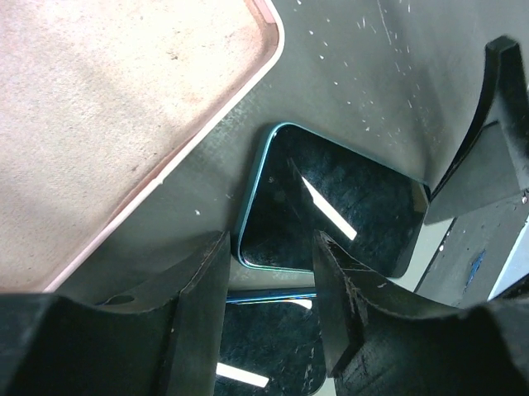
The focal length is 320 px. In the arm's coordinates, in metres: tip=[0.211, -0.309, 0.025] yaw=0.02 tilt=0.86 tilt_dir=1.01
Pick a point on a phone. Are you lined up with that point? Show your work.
Phone: at (309, 183)
Spot straight below the gripper: (263, 236)
Gap right in the image ≈ 0.027 m
Gap up in the image ≈ 0.023 m
Image right, in the arm's axes = (cos(yaw), sin(yaw)) = (cos(0.02), sin(0.02)) = (1.000, 0.020)
Image up, in the arm's axes = (-sin(yaw), cos(yaw)) = (-0.020, 1.000)
Move = gap right × image right + gap up × image up = 0.027 × (1.000, 0.020) + 0.023 × (-0.020, 1.000) = (0.027, 0.024) m
Target = tip + move = (0.211, -0.309) + (0.027, 0.024) = (0.238, -0.285) m
Length of the move = √(0.027² + 0.024²) = 0.036 m
Lined up (within 0.02 m)? 0.036 ≥ 0.02, so no
